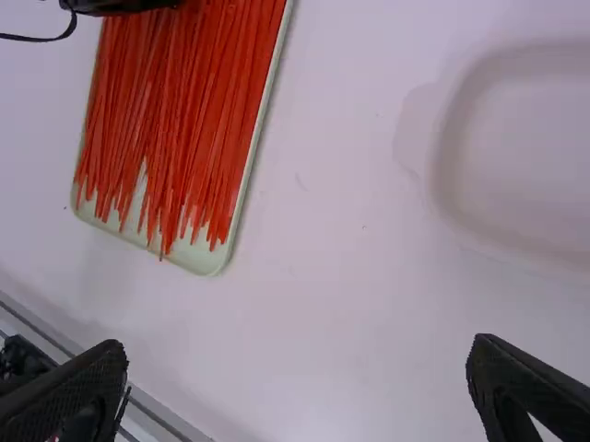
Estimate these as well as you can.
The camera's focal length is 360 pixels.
What's the depth of the surface at (564, 208) in this frame?
1. 24.4 cm
2. 13.8 cm
Answer: 1. 24.4 cm
Could you check which is nearer to the camera, the surface at (377, 344) or the tray at (198, 261)?
1. the tray at (198, 261)
2. the surface at (377, 344)
Answer: 2. the surface at (377, 344)
Which is closer to where the photo was taken from, the surface at (480, 289) or the surface at (108, 317)?
1. the surface at (480, 289)
2. the surface at (108, 317)
Answer: 1. the surface at (480, 289)
farther from camera: the surface at (205, 122) than the surface at (415, 287)?
1. No
2. Yes
Answer: 2. Yes
Estimate how far from the lens the surface at (74, 17) is.
1. 46.9 cm
2. 97.2 cm
Answer: 1. 46.9 cm
Estimate the distance that separates the surface at (564, 208) and the tray at (198, 261).
1. 21.5 cm
2. 32.4 cm
Answer: 2. 32.4 cm
What's the 3D distance the surface at (108, 317) to the surface at (377, 344)?
1. 20.5 cm
2. 12.3 cm
3. 34.3 cm
4. 57.3 cm
Answer: 3. 34.3 cm
